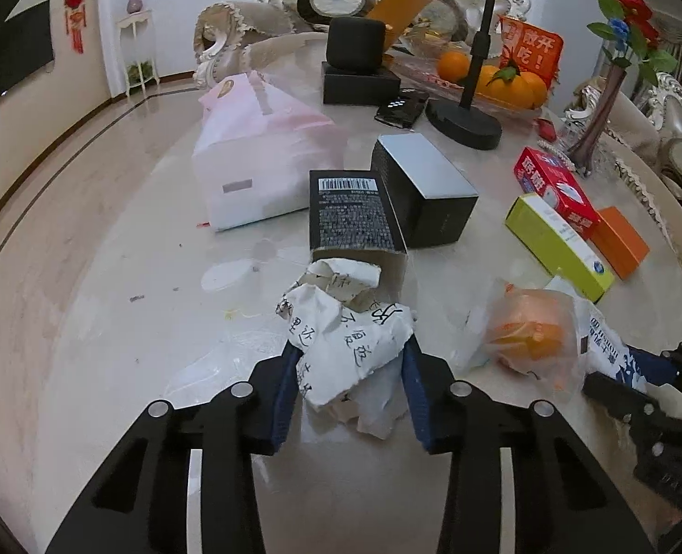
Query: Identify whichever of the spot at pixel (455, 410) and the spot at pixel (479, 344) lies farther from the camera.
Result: spot at pixel (479, 344)
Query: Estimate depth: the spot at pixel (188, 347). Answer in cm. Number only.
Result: 12.2
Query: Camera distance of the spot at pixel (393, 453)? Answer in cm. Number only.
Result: 10.1
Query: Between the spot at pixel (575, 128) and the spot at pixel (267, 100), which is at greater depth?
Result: spot at pixel (575, 128)
